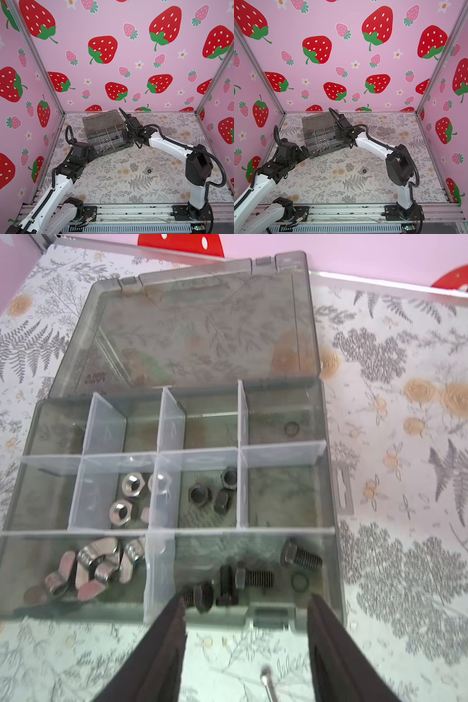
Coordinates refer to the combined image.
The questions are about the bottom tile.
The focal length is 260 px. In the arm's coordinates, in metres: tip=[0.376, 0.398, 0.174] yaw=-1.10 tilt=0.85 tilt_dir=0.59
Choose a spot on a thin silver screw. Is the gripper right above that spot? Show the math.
Thin silver screw: pixel (268, 681)
Where the gripper would land: (270, 591)
Offset right in the picture ~ -0.003 m
Offset up in the picture ~ -0.065 m
Picture right, in the arm's axes = (cos(yaw), sin(yaw)) = (cos(-1.10), sin(-1.10)) = (0.454, -0.891)
Picture up, in the arm's axes = (-sin(yaw), cos(yaw)) = (0.891, 0.454)
Move = offset right * picture right + offset up * picture up = -0.003 * (0.454, -0.891) + (-0.065) * (0.891, 0.454) = (-0.059, -0.027) m
Goal = tip + move = (0.376, 0.398) + (-0.059, -0.027) = (0.317, 0.371) m
Distance to move = sqrt((-0.059)**2 + (-0.027)**2) = 0.065 m
Lined up (within 0.02 m)? 0.065 >= 0.02, so no
